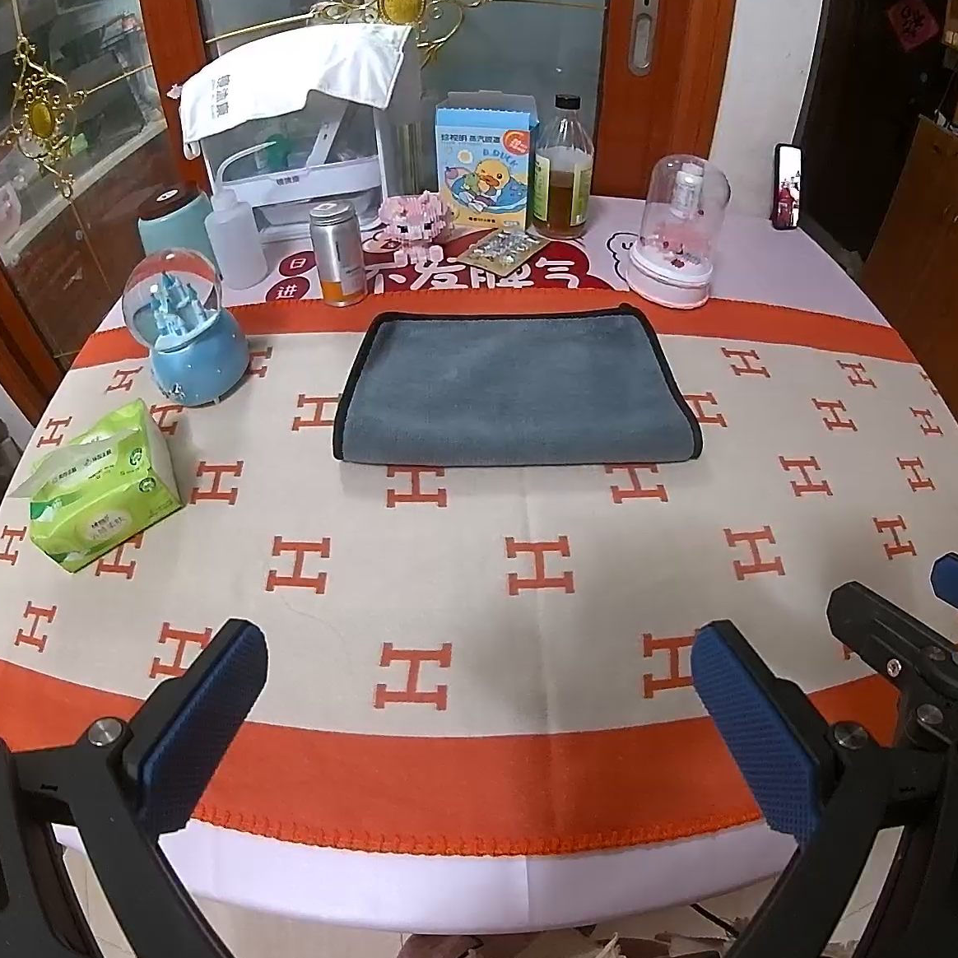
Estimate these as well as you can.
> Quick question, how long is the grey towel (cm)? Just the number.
29.1
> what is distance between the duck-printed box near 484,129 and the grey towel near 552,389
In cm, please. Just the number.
36.4
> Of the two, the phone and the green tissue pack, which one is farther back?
phone
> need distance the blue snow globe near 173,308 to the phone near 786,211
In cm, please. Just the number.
92.1
